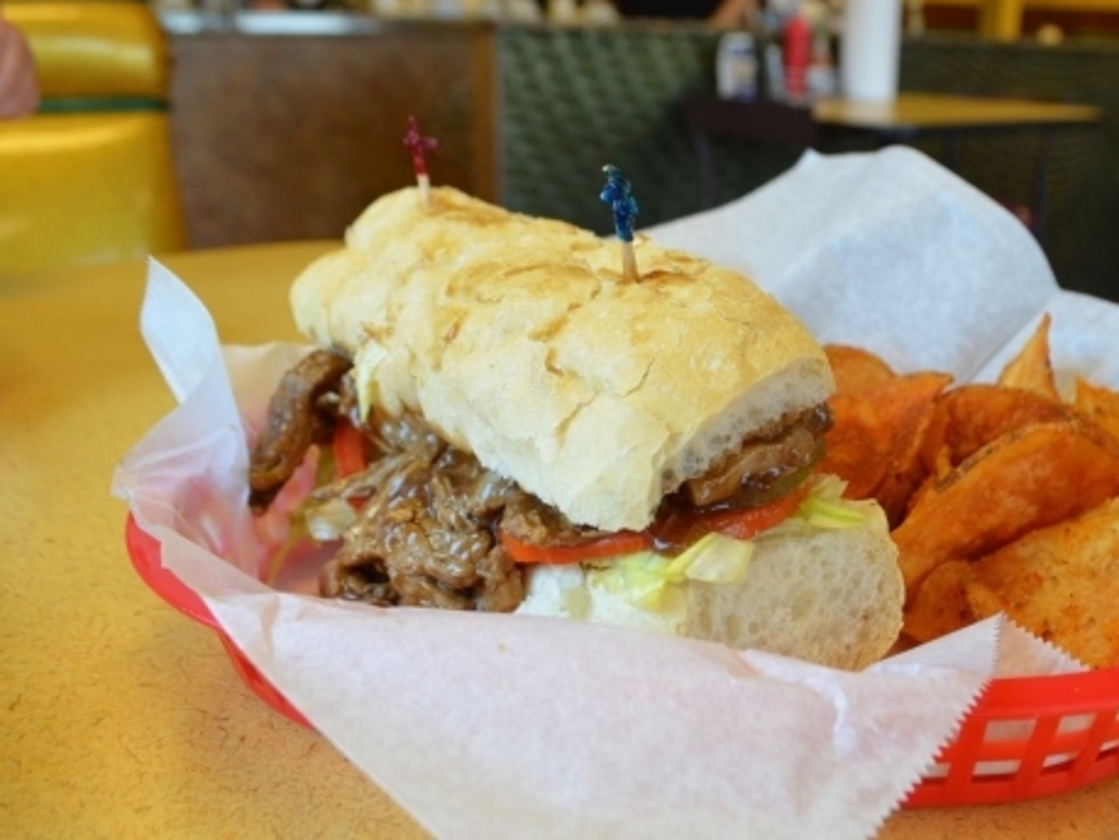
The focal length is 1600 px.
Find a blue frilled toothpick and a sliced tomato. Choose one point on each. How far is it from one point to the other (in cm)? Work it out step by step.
Blue frilled toothpick: pixel (621, 216), depth ≈ 33.2 cm
Sliced tomato: pixel (665, 538), depth ≈ 32.6 cm
Offset in the image plane ≈ 6.7 cm
Depth offset = 33.2 − 32.6 = 0.6 cm
Straight-line distance = √(offset in the image plane² + depth offset²) = √(6.7² + 0.6²) = 6.7 cm
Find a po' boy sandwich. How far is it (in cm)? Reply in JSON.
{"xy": [572, 438], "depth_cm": 32.3}
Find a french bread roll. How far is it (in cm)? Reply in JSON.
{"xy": [555, 350], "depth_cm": 33.6}
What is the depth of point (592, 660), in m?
0.285
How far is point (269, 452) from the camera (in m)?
0.400
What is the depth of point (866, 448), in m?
0.390
